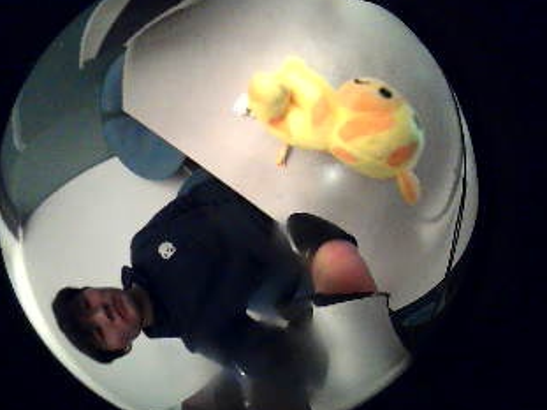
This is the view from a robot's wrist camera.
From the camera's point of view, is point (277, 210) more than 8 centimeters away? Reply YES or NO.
YES
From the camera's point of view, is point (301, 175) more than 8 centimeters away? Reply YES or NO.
YES
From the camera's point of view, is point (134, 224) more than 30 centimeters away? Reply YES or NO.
YES
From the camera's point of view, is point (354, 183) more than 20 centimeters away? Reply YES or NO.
NO
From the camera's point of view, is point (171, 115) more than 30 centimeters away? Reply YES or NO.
NO
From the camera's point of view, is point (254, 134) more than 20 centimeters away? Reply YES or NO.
NO
